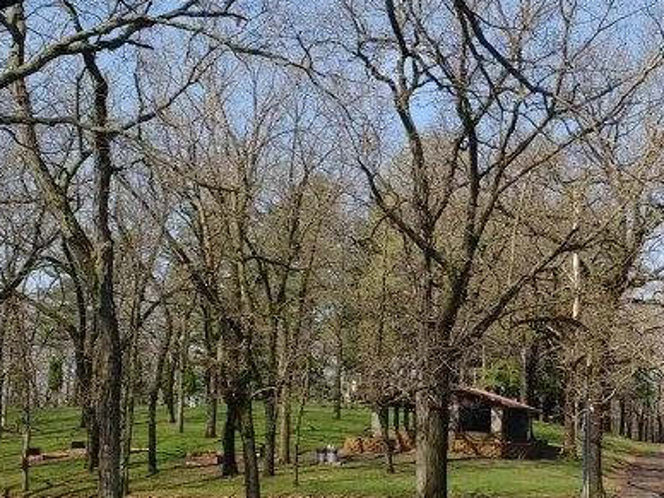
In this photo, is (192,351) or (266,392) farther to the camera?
(192,351)

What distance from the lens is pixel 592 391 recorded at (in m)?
29.3

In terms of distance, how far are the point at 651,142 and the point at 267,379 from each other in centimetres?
1259

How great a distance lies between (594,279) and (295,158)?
1049 centimetres

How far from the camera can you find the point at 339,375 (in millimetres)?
52575

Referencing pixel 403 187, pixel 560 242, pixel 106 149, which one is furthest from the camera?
pixel 403 187

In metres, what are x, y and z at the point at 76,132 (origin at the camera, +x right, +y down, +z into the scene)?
(-4.35, -2.00, 22.49)

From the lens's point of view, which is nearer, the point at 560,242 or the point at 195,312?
the point at 560,242

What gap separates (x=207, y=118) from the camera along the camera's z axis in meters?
29.6

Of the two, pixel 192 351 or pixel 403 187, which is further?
pixel 192 351

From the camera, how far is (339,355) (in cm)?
4919

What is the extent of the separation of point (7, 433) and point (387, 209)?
46615 mm

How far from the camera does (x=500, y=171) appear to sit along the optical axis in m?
25.0

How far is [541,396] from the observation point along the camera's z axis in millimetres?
60608

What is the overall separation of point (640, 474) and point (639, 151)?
2490cm

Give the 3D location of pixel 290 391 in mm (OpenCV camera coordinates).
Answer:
(-1180, 4148, 37285)

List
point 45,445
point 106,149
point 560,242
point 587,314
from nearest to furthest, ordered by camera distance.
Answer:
point 106,149 → point 560,242 → point 587,314 → point 45,445

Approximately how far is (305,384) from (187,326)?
950cm

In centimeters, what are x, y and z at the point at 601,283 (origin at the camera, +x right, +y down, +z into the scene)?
(658, 84, 3037)

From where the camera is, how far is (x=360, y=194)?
3986 centimetres

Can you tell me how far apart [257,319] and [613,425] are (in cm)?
5411

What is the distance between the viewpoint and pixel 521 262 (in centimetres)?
3261

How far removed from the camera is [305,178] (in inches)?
1462
